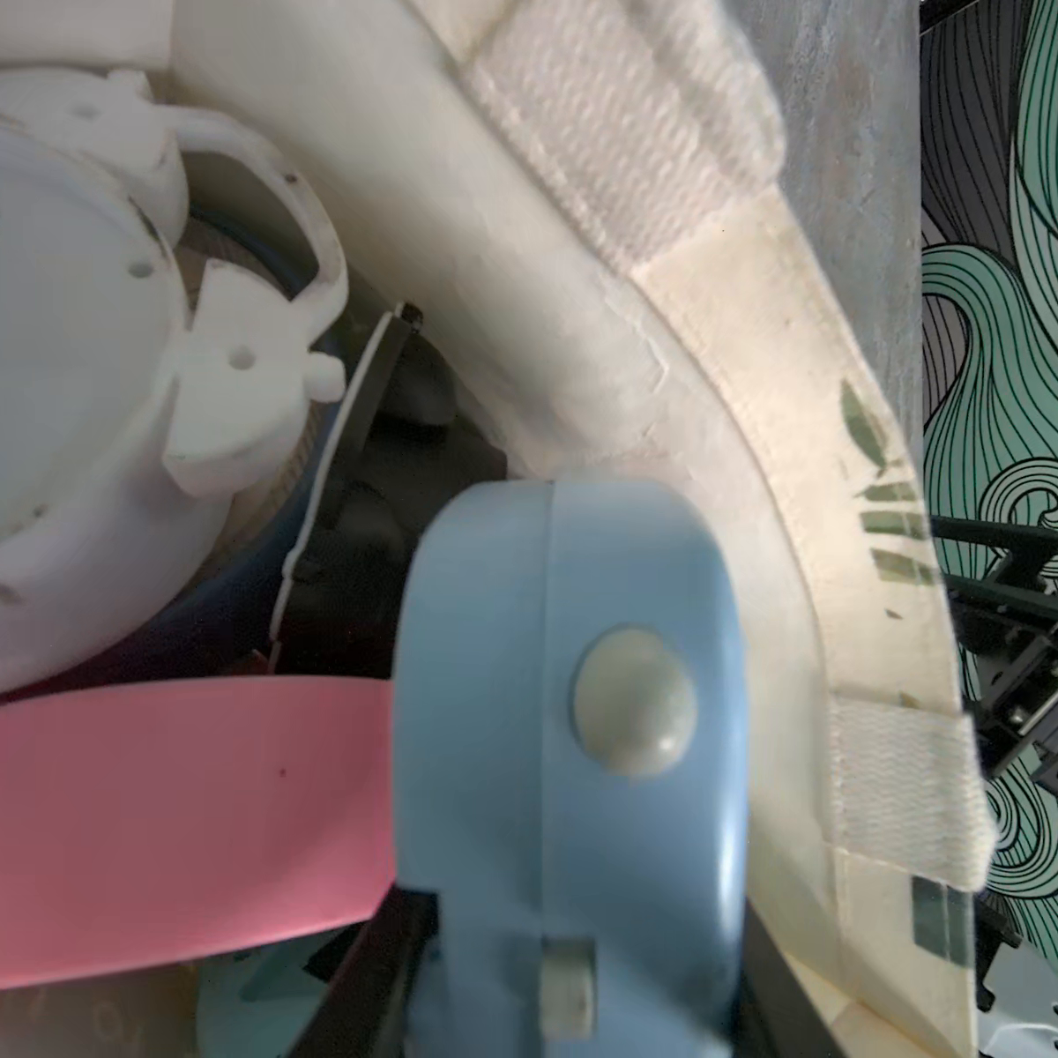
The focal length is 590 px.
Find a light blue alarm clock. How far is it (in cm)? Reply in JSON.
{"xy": [569, 733], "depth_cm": 7.1}
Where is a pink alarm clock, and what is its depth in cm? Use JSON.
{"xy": [137, 789], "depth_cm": 9.7}
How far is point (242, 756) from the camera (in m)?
0.10
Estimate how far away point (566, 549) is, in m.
0.08
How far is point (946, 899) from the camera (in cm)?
13.6
